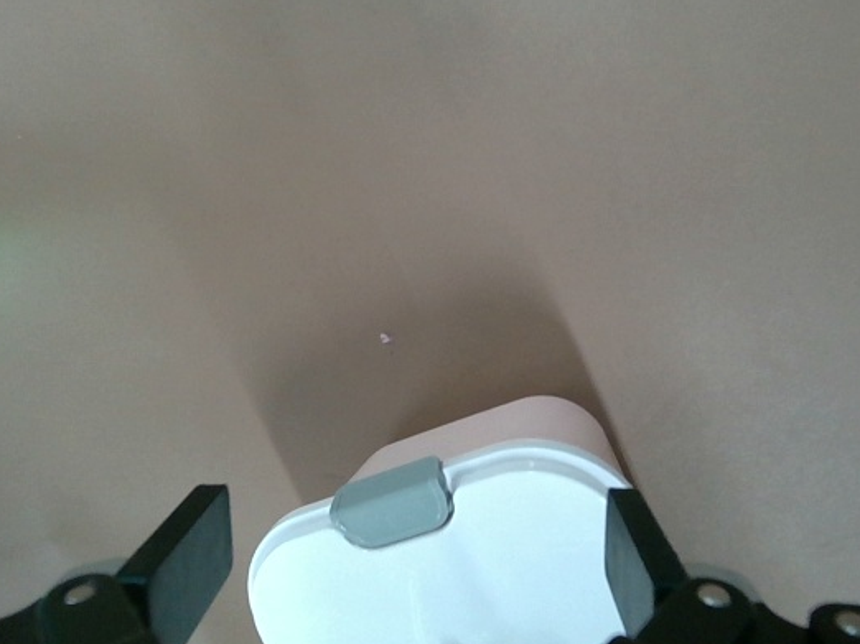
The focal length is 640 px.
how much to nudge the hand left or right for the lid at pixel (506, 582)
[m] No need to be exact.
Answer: Something like 0.03 meters to the right.
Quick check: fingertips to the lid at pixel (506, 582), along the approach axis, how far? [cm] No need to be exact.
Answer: 15 centimeters or so.
